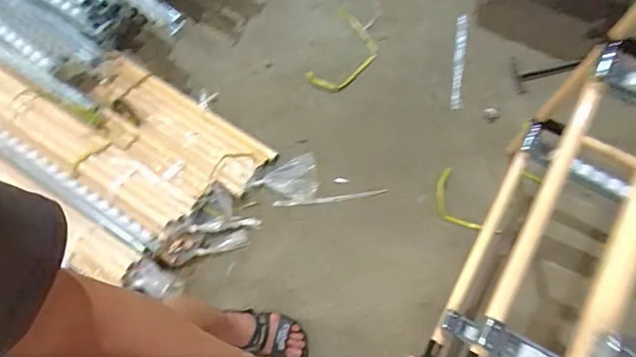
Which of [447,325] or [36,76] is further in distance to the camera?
[36,76]

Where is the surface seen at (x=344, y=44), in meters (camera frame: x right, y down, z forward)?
(0.086, -0.427, 1.456)

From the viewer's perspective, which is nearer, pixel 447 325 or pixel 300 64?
pixel 447 325

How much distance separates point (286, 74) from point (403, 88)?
380 mm

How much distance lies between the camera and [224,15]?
1.562 metres

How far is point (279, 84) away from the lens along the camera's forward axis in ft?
4.894

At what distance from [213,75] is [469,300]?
1.102 meters

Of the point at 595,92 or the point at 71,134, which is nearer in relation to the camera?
the point at 595,92

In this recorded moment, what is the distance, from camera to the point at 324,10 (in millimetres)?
1554

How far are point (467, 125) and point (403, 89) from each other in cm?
22.7

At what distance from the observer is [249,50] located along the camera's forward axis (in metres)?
1.540

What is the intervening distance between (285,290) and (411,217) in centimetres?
40.9

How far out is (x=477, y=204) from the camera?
1271mm

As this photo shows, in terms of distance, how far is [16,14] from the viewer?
1505 mm

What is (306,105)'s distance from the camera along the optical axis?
1.461 m

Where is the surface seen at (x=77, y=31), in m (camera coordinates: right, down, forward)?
(-0.742, -0.456, 1.467)

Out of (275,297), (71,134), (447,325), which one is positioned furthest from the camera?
(71,134)

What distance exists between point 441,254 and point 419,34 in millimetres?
712

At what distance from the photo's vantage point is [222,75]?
157.1 centimetres

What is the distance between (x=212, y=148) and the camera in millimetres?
1418

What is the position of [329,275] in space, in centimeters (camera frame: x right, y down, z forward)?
(3.2, 26.7, 127.3)

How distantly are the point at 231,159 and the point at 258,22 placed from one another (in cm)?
52.2

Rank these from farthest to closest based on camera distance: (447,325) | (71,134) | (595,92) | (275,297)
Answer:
(71,134) → (275,297) → (447,325) → (595,92)
